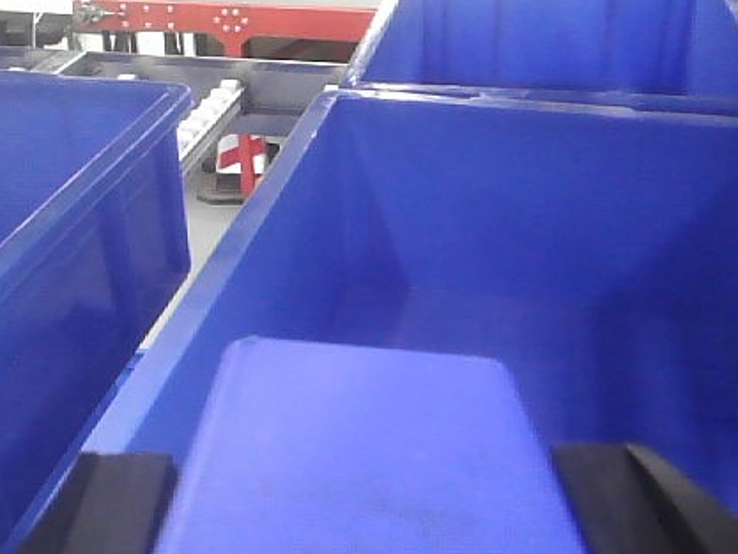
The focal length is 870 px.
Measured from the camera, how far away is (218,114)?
3.614 ft

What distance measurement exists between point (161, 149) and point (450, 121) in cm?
22.0

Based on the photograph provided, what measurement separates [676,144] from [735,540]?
1.970ft

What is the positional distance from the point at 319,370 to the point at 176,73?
1.176 metres

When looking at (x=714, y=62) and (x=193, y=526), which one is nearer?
(x=193, y=526)

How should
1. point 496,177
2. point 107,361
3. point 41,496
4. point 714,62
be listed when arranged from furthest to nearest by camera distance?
point 714,62
point 496,177
point 107,361
point 41,496

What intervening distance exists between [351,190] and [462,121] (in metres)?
0.105

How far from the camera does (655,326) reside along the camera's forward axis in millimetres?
696

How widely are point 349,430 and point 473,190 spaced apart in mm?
610

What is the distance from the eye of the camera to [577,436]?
587 mm

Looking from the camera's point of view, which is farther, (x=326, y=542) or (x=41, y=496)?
(x=41, y=496)

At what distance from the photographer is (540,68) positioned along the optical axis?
111.1 cm

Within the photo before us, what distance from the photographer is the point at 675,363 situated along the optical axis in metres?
0.658

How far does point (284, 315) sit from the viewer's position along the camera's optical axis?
0.563m

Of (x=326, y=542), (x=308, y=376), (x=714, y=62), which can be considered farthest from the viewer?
(x=714, y=62)

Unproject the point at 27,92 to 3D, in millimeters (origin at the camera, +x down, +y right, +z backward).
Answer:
(-153, -284, -727)

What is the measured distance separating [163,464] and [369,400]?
0.97 inches

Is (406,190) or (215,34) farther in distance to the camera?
(215,34)

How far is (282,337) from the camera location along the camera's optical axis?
560mm

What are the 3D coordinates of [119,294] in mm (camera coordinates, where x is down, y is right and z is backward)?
(13, -179, -627)

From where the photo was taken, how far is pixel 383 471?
0.090 metres

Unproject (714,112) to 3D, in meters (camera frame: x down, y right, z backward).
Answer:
(-0.122, 0.254, -0.651)

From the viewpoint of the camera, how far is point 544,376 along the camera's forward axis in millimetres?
647
